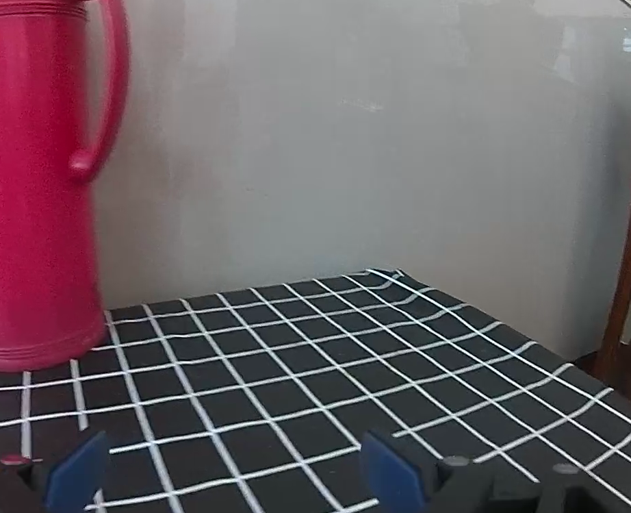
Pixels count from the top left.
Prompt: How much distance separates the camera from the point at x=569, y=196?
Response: 83.1cm

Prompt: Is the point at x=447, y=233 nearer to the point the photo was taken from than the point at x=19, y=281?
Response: no

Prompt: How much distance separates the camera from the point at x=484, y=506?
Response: 7.9cm

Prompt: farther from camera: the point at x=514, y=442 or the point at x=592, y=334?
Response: the point at x=592, y=334

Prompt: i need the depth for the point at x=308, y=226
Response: 57.6cm

